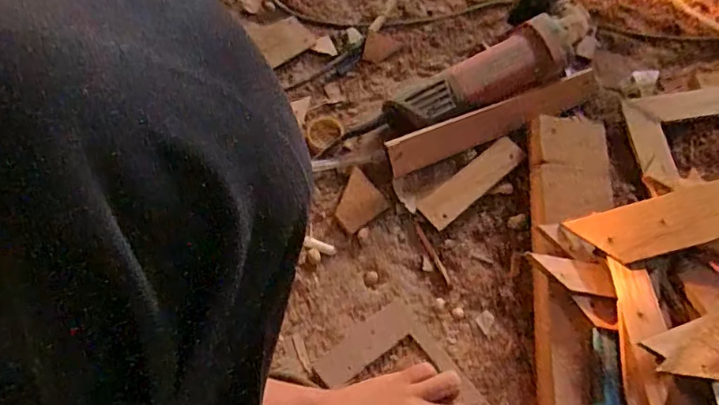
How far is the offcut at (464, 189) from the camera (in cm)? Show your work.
Edges: (426, 218), (517, 145)
Actual size ~ 12.4 cm
Apparent size = sqrt((517 - 426)**2 + (218 - 145)**2) = 117 px
Focal length ~ 540 px
Depth = focal length * actual size / apparent size = 540 * 12.4 / 117 = 57.2 cm
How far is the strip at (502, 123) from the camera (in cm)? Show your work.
Edges: (390, 160), (597, 85)
Actual size ~ 23.7 cm
Apparent size = sqrt((597 - 390)**2 + (160 - 85)**2) = 220 px
Depth = focal length * actual size / apparent size = 540 * 23.7 / 220 = 58.2 cm
